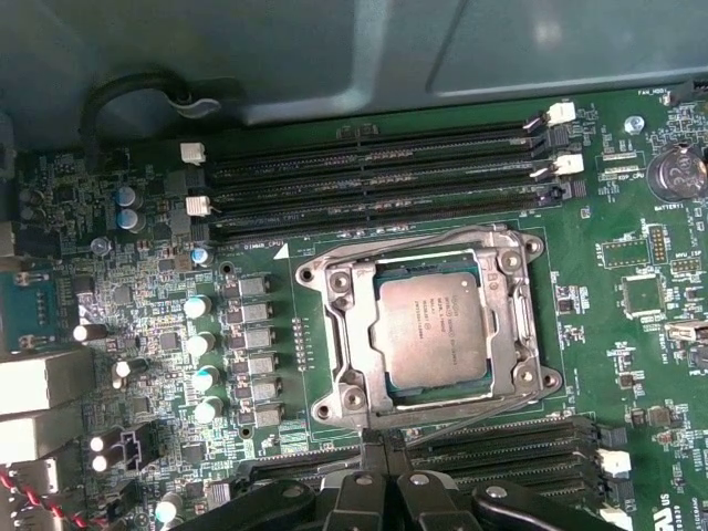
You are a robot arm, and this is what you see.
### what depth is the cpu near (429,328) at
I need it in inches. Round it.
7

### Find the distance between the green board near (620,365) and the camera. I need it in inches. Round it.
7

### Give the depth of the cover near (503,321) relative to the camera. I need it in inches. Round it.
7

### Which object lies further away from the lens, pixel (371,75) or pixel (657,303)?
pixel (657,303)

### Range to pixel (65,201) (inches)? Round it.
7

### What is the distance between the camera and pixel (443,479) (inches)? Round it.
4

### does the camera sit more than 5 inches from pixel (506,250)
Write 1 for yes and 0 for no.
1

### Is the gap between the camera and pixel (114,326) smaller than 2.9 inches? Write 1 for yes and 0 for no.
0

